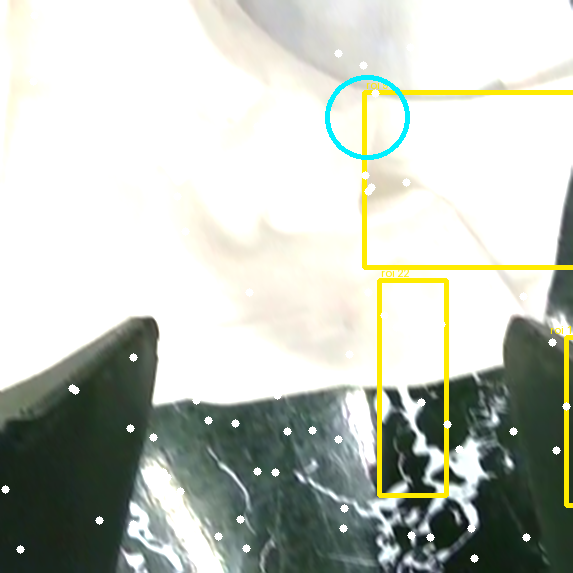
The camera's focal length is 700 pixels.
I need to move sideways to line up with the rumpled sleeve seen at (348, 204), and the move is 0.6 centimeters to the right.
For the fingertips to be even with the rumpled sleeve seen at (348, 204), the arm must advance 7.3 centimeters.
